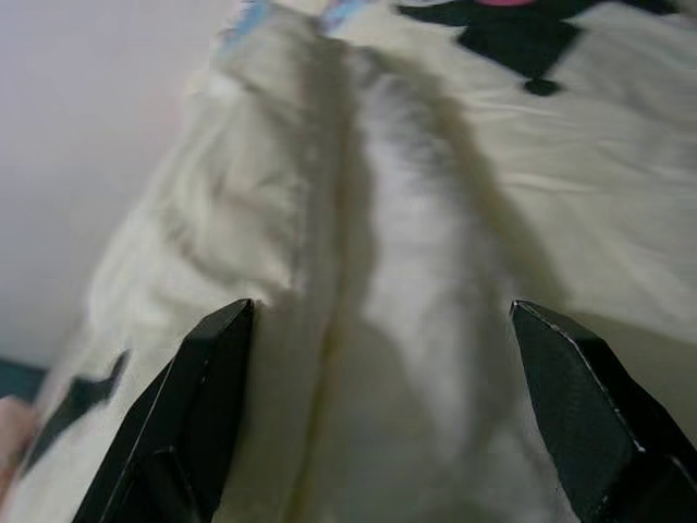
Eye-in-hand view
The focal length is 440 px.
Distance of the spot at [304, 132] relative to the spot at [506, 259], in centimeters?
9.5
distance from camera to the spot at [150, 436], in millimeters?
68
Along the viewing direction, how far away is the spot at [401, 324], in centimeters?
12.3
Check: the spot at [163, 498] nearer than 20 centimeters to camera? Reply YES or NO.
YES.
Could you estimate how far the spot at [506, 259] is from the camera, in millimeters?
145
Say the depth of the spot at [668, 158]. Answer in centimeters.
15.9
